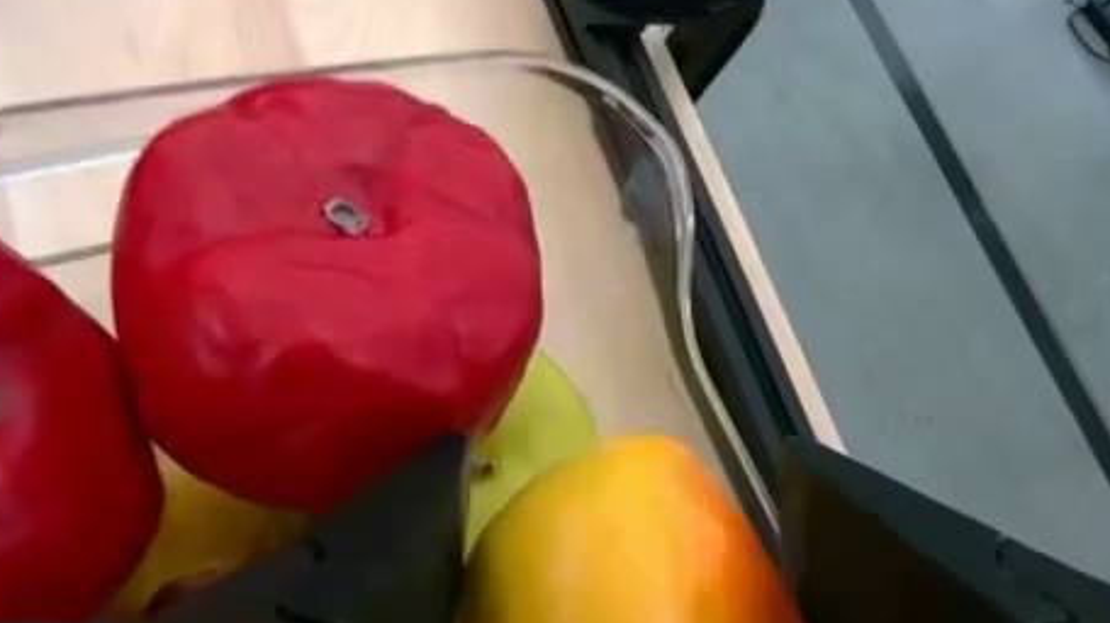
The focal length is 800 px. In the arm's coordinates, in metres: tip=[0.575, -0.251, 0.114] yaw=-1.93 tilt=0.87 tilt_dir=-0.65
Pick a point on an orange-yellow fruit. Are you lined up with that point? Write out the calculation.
Orange-yellow fruit: pixel (621, 607)
Going straight down, the gripper lands at: (624, 467)
Offset right in the picture ≈ -0.007 m
Offset up in the picture ≈ -0.021 m
Picture right, in the arm's axes = (cos(yaw), sin(yaw)) = (cos(-1.93), sin(-1.93)) = (-0.352, -0.936)
Picture up, in the arm's axes = (-sin(yaw), cos(yaw)) = (0.936, -0.352)
Move = offset right · picture right + offset up · picture up = -0.007 · (-0.352, -0.936) + (-0.021) · (0.936, -0.352) = (-0.017, 0.014) m
New position = tip + move = (0.575, -0.251) + (-0.017, 0.014) = (0.558, -0.237) m
Length of the move = √((-0.017)² + 0.014²) = 0.022 m
Lined up (within 0.02 m)? 0.022 ≥ 0.02, so no
